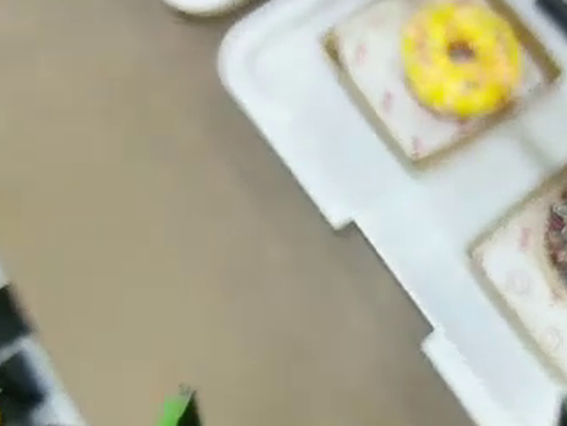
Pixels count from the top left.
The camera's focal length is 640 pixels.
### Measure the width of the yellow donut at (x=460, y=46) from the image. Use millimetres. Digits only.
90

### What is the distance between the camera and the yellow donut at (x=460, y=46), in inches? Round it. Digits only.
18

